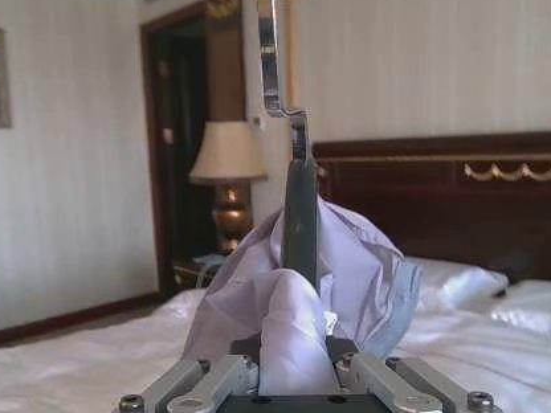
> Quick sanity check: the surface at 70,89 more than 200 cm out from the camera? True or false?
True
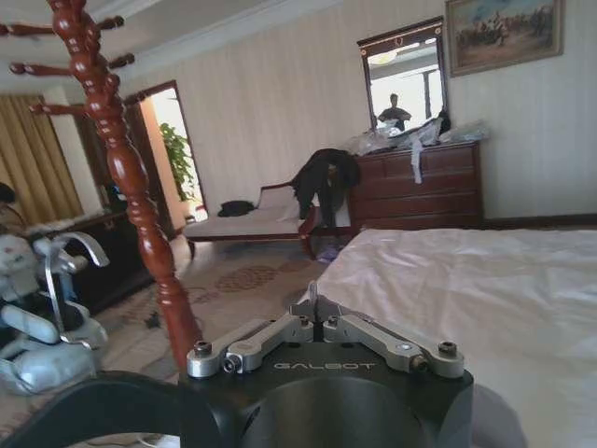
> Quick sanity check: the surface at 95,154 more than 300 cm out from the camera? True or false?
True
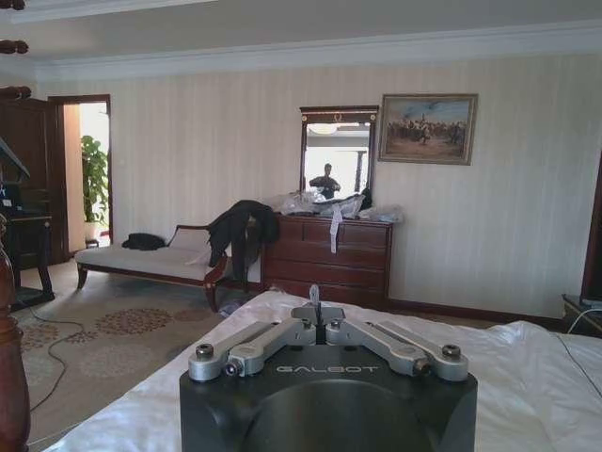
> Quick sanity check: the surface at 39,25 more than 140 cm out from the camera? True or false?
True
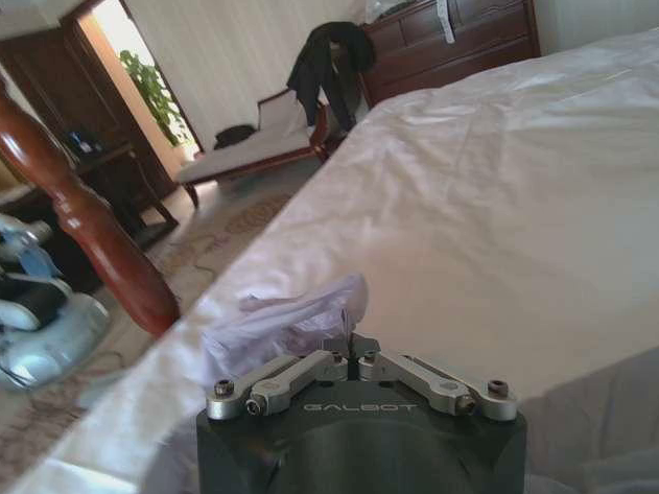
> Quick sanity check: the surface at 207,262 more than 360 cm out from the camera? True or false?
False
